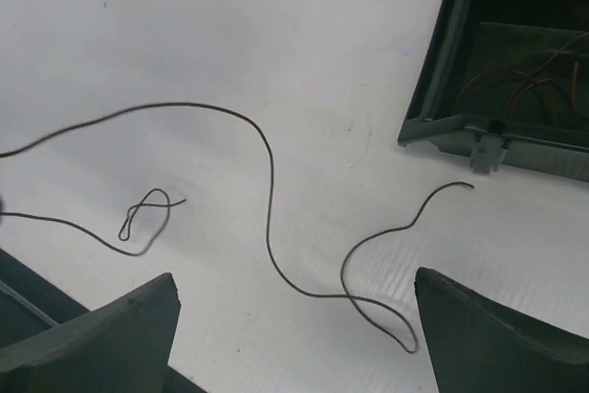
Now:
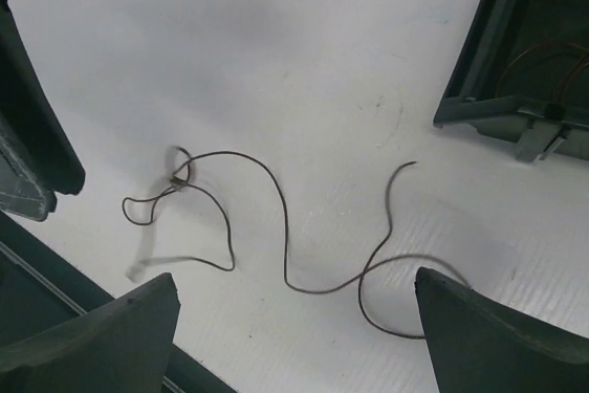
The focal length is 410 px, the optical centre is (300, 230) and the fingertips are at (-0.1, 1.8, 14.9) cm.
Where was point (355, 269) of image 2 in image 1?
[336, 280]
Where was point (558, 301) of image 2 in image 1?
[520, 299]
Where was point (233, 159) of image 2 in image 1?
[214, 184]
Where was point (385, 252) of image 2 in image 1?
[362, 263]
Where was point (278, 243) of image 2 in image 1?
[262, 257]
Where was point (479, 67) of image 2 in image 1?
[434, 92]
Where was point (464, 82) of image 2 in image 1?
[423, 105]
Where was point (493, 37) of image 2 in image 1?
[444, 65]
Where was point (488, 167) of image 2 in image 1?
[451, 180]
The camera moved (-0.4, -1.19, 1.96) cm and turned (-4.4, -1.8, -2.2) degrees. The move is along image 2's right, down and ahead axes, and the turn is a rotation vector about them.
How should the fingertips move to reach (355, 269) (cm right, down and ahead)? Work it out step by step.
Match in image 1: (336, 280)
Lens distortion: small
Without the rotation = (336, 280) rotated by (4.4, 1.8, 2.2) degrees = (347, 250)
Parallax in y = 250 − 269 = -19 px
Pixels from centre = 250 − 230 = 20 px
Depth = (focal length × move down − pixels from centre × move ahead) ÷ parallax = (410 × (-1.19) − 20 × 1.96) ÷ (-19) = (-487.9 − 39.2) ÷ (-19) = -527.1 ÷ (-19) = 27.7 cm
Right of the camera = (x − centre x) × depth ÷ focal length = (355 − 300) × 27.7 ÷ 410 = 3.7 cm
Down from the camera = (y − centre y) × depth ÷ focal length = (269 − 230) × 27.7 ÷ 410 = 2.6 cm
Offset = (right, down, depth) − fingertips = (3.7, 2.6, 27.7) − (-0.1, 1.8, 14.9) = (3.8, 0.8, 12.8) cm
Between the fingers? no
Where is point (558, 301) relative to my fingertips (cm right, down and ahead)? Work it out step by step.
Match in image 1: (520, 299)
Lens distortion: small
Without the rotation = (520, 299) rotated by (4.4, 1.8, 2.2) degrees = (532, 277)
Parallax in x = 532 − 558 = -26 px
Pixels from centre = 532 − 300 = 232 px
Depth = (focal length × move right − pixels from centre × move ahead) ÷ parallax = (410 × (-0.4) − 232 × 1.96) ÷ (-26) = (-164 − 454.72) ÷ (-26) = -618.72 ÷ (-26) = 23.8 cm
Right of the camera = (x − centre x) × depth ÷ focal length = (558 − 300) × 23.8 ÷ 410 = 15.0 cm
Down from the camera = (y − centre y) × depth ÷ focal length = (301 − 230) × 23.8 ÷ 410 = 4.1 cm
Offset = (right, down, depth) − fingertips = (15.0, 4.1, 23.8) − (-0.1, 1.8, 14.9) = (15.1, 2.3, 8.9) cm
Between the fingers? no
